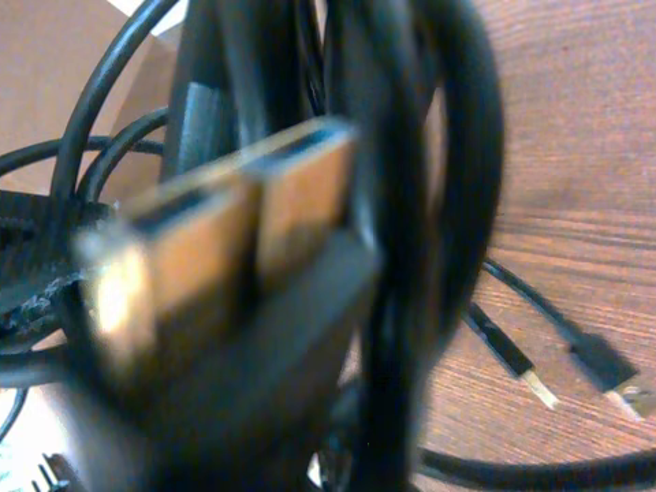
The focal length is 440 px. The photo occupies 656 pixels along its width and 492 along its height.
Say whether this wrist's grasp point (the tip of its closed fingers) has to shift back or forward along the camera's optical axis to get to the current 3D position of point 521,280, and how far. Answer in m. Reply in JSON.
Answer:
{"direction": "forward", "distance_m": 0.172}

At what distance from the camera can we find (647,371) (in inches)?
8.56

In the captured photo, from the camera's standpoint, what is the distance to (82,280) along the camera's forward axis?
8.5cm

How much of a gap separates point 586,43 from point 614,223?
127 millimetres

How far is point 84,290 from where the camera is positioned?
0.086 m

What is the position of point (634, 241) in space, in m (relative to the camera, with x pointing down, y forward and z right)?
(-0.002, 0.240, 0.154)

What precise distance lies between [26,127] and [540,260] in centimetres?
86.8

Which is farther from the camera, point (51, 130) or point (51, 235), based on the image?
point (51, 130)

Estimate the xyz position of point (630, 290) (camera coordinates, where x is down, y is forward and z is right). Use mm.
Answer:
(22, 233, 148)

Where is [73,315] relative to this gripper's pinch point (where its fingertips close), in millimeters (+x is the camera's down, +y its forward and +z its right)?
(-21, -10, -41)

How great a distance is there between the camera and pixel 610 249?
24.5 centimetres

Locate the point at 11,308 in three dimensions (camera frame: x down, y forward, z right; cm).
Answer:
(1.2, 7.8, -6.0)

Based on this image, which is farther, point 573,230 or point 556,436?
point 573,230

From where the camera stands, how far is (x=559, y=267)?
0.257 m

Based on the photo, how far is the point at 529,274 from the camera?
0.870 feet

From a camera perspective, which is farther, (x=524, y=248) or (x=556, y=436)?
(x=524, y=248)

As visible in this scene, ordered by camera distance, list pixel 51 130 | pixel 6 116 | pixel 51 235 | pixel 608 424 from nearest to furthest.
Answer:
pixel 51 235 → pixel 608 424 → pixel 6 116 → pixel 51 130

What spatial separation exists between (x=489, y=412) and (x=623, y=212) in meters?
0.127

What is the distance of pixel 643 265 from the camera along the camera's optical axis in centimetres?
23.4

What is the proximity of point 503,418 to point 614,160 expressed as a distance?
0.154 metres

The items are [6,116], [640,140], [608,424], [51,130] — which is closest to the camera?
[608,424]

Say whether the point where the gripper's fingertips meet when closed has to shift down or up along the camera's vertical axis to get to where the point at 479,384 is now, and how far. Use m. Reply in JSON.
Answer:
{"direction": "down", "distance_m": 0.043}

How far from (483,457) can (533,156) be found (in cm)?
18.0

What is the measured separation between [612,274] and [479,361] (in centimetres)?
8.2

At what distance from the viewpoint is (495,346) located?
0.261m

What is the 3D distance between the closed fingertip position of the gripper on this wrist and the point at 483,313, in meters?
0.204

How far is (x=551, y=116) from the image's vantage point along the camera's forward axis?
0.293m
